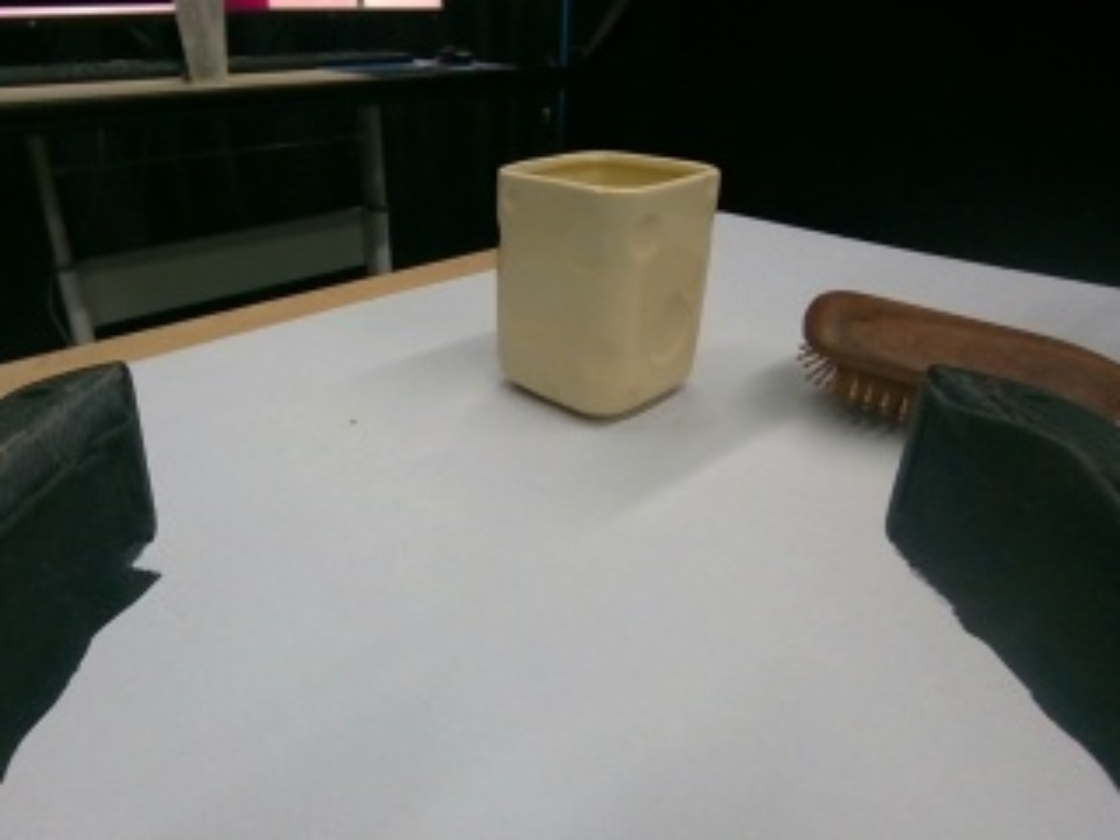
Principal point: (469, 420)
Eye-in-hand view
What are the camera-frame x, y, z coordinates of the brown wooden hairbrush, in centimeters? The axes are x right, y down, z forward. (18.1, -3.5, 33.4)
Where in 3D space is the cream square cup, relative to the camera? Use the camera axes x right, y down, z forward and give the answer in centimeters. (5.7, -8.6, 31.3)
